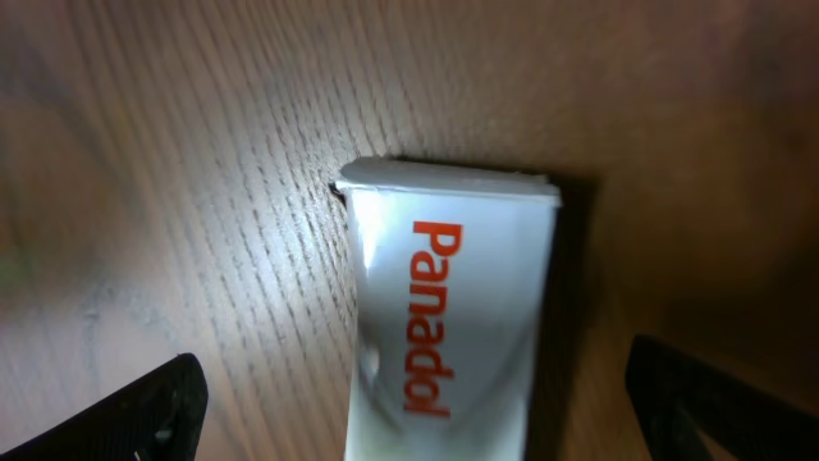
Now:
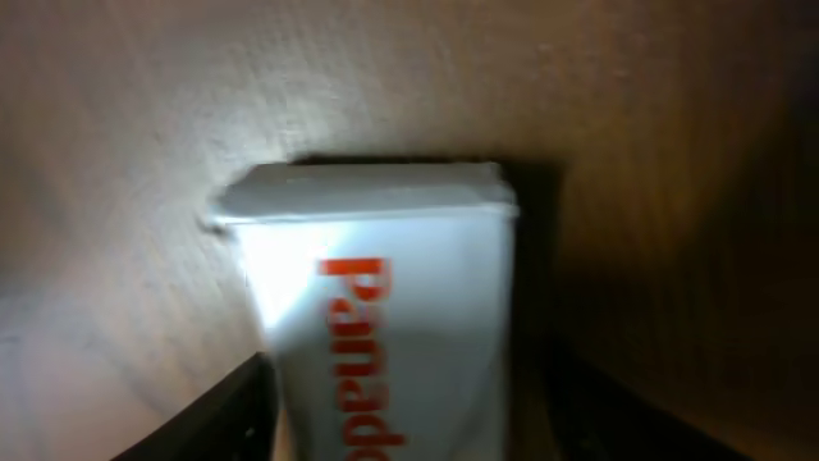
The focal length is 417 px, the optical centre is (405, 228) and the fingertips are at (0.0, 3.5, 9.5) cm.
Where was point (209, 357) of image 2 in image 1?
[277, 340]
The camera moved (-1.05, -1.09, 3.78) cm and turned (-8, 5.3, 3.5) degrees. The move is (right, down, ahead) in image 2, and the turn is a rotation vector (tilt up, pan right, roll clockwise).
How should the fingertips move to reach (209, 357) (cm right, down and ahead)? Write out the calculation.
Match in image 1: (277, 340)
Lens distortion: small
With the camera's turn undone = (277, 340) rotated by (8, -5.3, -3.5) degrees = (243, 291)
Parallax in y = 291 − 357 = -66 px
Pixels from centre = 291 − 228 = 63 px
Depth = (focal length × move down − pixels from centre × move ahead) / parallax = (417 × (-1.09) − 63 × 3.78) / (-66) = (-454.53 − 238.14) / (-66) = -692.67 / (-66) = 10.5 cm
Right of the camera = (x − centre x) × depth / focal length = (209 − 405) × 10.5 / 417 = -4.9 cm
Down from the camera = (y − centre y) × depth / focal length = (357 − 228) × 10.5 / 417 = 3.2 cm
Offset = (right, down, depth) − fingertips = (-4.9, 3.2, 10.5) − (0.0, 3.5, 9.5) = (-4.9, -0.3, 1.0) cm
Between the fingers? maybe
